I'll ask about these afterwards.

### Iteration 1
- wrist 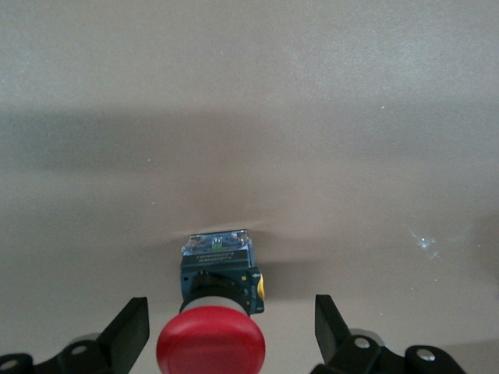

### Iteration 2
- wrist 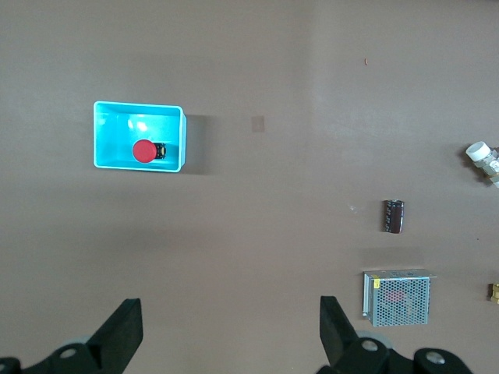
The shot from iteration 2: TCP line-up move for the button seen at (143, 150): 166 mm left and 98 mm up
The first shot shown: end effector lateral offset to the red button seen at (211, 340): 3 mm left
